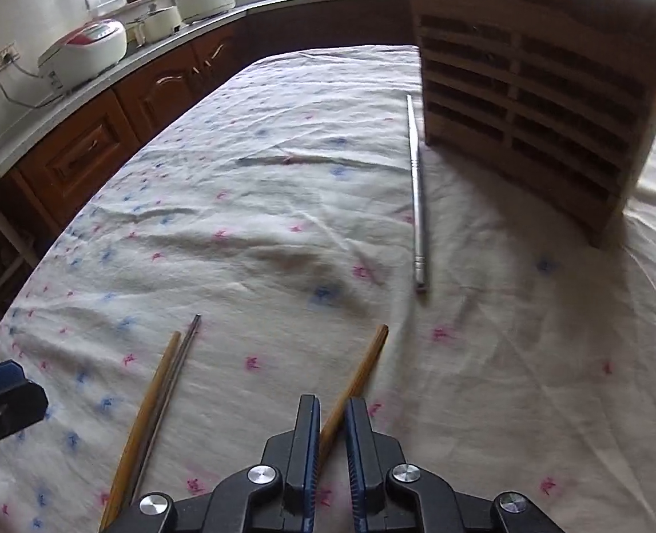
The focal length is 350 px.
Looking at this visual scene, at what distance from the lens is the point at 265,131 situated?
28.8 centimetres

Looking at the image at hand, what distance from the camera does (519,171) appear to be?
0.182m

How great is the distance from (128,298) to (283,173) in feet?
0.421

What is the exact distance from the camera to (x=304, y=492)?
0.067 m

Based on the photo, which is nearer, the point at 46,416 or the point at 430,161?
the point at 46,416

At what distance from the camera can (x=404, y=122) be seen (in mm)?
260

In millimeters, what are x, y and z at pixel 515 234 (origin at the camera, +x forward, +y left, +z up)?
(166, -97, 19)

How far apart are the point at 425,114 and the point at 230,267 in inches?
6.49

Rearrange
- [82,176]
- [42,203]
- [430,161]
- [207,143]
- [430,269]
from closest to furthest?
[430,269] → [430,161] → [207,143] → [42,203] → [82,176]

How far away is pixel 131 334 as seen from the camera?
0.541 ft

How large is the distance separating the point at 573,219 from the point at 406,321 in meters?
0.124

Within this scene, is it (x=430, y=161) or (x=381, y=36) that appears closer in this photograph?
(x=430, y=161)

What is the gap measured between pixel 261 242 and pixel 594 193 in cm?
18.2

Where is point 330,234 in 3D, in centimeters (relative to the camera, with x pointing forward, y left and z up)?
(18.5, -0.1, 1.7)

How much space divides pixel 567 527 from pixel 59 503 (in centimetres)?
22.2

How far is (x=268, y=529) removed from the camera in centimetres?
5.8

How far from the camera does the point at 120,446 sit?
0.405ft

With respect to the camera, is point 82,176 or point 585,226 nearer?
point 585,226

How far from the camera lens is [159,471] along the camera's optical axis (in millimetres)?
114

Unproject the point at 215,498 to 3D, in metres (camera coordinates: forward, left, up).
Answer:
(0.062, 0.025, -0.050)

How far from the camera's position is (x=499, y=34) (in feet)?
0.450

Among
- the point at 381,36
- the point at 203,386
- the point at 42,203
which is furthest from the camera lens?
the point at 381,36

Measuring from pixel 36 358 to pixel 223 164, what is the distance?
0.198 metres
